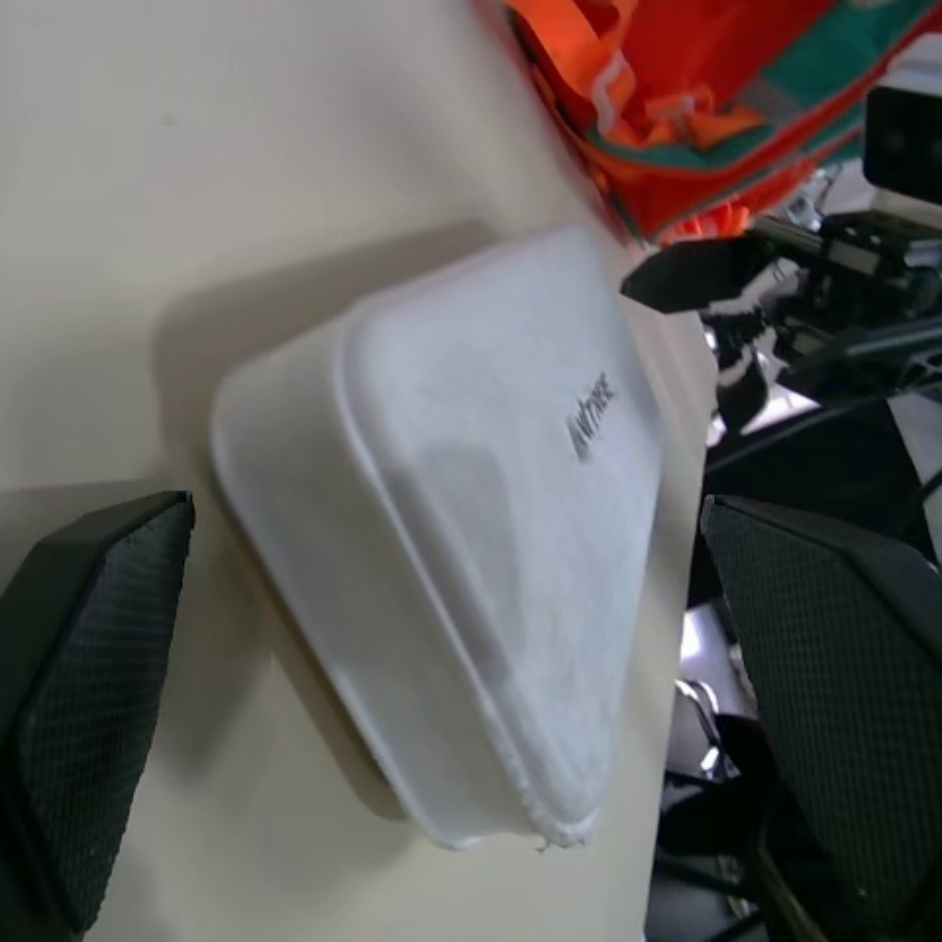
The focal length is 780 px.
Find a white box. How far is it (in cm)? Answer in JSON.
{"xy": [438, 462], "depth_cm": 9.8}
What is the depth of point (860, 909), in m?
0.069
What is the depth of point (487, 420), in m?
0.116
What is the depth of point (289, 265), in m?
0.146
